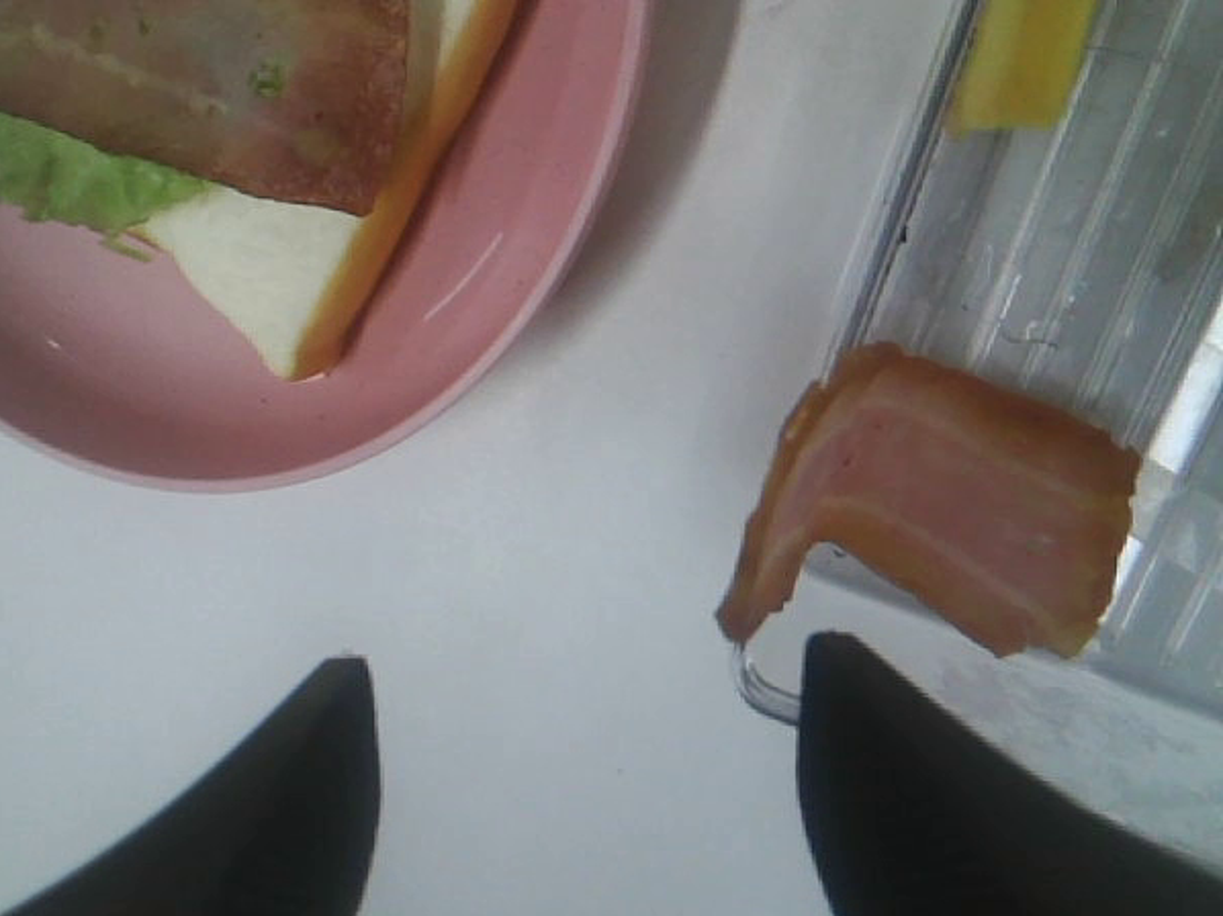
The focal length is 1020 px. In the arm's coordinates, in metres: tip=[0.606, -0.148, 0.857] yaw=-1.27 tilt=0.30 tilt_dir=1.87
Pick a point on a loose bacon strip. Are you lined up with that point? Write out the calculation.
Loose bacon strip: pixel (937, 522)
Going straight down, the gripper lands at: (712, 424)
Offset right in the image ≈ 0.046 m
Offset up in the image ≈ -0.007 m
Image right, in the arm's axes = (cos(yaw), sin(yaw)) = (cos(-1.27), sin(-1.27)) = (0.296, -0.955)
Image up, in the arm's axes = (-sin(yaw), cos(yaw)) = (0.955, 0.296)
Move = offset right × image right + offset up × image up = 0.046 × (0.296, -0.955) + (-0.007) × (0.955, 0.296) = (0.007, -0.046) m
Target = tip + move = (0.606, -0.148) + (0.007, -0.046) = (0.613, -0.194) m
Length of the move = √(0.007² + (-0.046)²) = 0.047 m
Lined up (within 0.02 m)? 0.047 ≥ 0.02, so no
